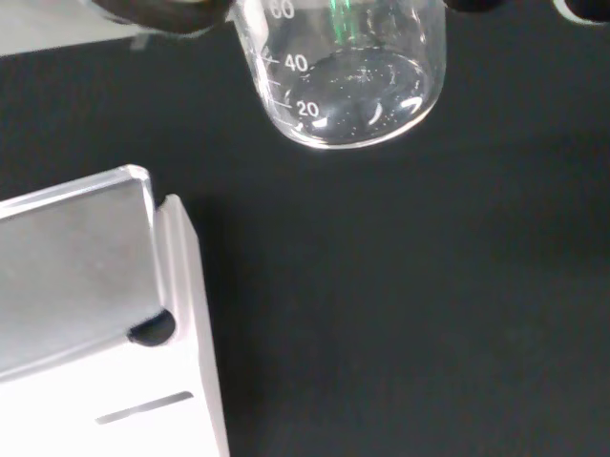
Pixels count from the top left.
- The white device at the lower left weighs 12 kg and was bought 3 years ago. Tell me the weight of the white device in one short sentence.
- The white device weighs 12 kg.
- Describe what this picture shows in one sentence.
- A clear container with white volume markings is at the top of the view above a dark surface, with a white device topped by a flat metallic plate at the lower left.
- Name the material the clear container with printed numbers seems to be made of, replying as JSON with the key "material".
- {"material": "glass"}
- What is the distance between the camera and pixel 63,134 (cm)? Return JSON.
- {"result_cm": 64}
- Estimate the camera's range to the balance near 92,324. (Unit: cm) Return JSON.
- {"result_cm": 37}
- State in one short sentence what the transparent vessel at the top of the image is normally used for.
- It is normally used for holding, mixing and roughly measuring liquids.
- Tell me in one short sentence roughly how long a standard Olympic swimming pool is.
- A standard Olympic swimming pool is 50 metres long.
